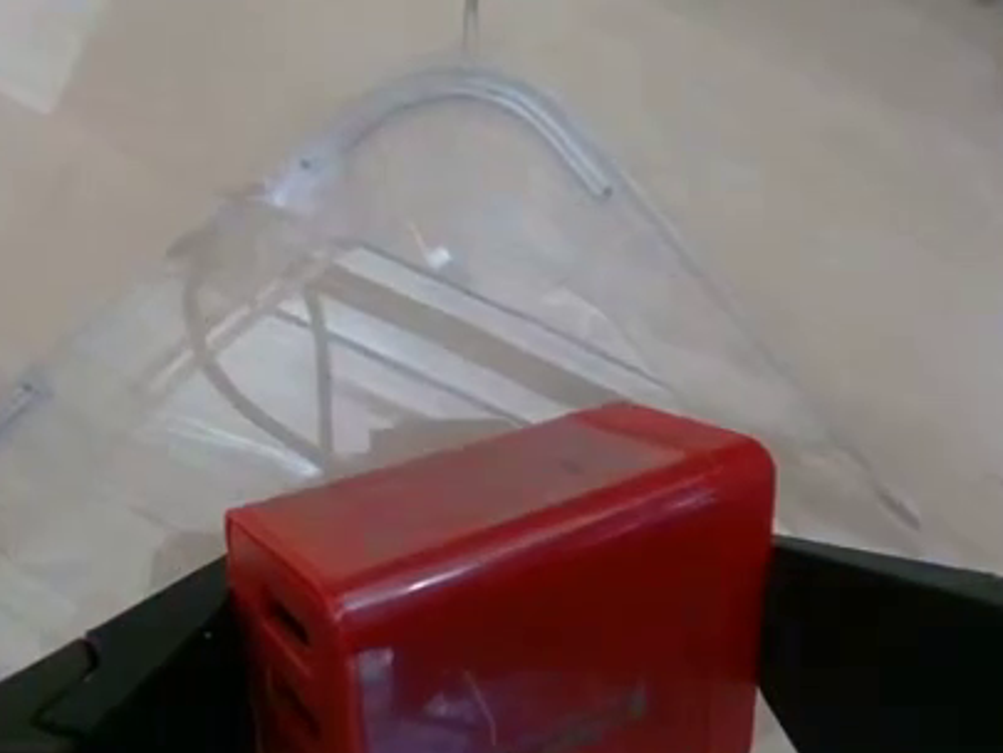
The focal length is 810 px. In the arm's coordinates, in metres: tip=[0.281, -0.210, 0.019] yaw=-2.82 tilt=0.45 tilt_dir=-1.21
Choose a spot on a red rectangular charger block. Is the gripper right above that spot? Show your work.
Red rectangular charger block: at (503, 642)
Spot straight below the gripper: (518, 571)
Offset right in the picture ≈ -0.004 m
Offset up in the picture ≈ -0.005 m
Picture right, in the arm's axes = (cos(yaw), sin(yaw)) = (cos(-2.82), sin(-2.82)) = (-0.949, -0.316)
Picture up, in the arm's axes = (-sin(yaw), cos(yaw)) = (0.316, -0.949)
Move = offset right × picture right + offset up × picture up = -0.004 × (-0.949, -0.316) + (-0.005) × (0.316, -0.949) = (0.002, 0.006) m
Goal = tip + move = (0.281, -0.210) + (0.002, 0.006) = (0.283, -0.204) m
Length of the move = √(0.002² + 0.006²) = 0.006 m
Lined up (within 0.02 m)? 0.006 < 0.02, so yes
